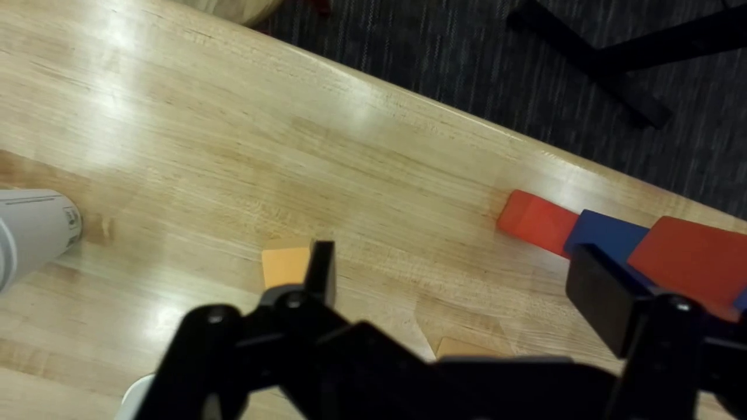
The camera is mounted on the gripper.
Reading the objects left to right like words in a sentence, does the white cup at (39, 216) come after or before the orange block at (533, 219)?
[A] after
[B] before
-> [B] before
If the arm reached for the image centre instead of the white cup, which way would it be off from the white cup, right or left?
[A] left
[B] right
-> [B] right
Measuring sideways from the orange block at (533, 219), which edge of the frame, left or right, could a ruler reach only in the longest distance?
[A] left
[B] right
-> [A] left
